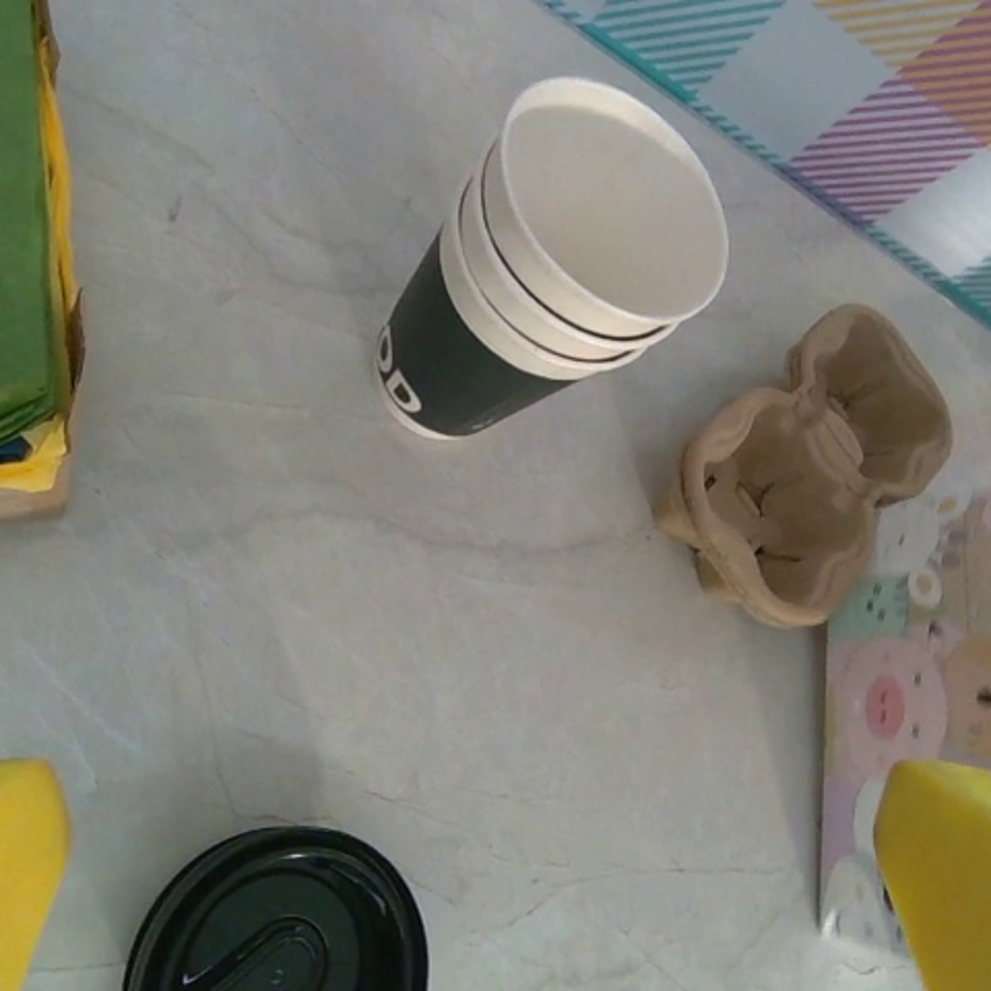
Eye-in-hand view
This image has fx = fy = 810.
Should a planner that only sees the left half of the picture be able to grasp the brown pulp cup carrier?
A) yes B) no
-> B
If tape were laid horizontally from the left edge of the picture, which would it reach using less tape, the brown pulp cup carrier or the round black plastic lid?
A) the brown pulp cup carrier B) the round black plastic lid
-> B
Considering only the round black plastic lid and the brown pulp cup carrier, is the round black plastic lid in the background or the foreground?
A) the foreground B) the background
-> A
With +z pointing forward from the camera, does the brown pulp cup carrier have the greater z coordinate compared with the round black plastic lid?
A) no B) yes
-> B
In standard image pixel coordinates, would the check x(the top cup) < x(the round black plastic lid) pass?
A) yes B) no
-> B
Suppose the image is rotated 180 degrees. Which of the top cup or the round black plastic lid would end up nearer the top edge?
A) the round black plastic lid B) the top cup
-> A
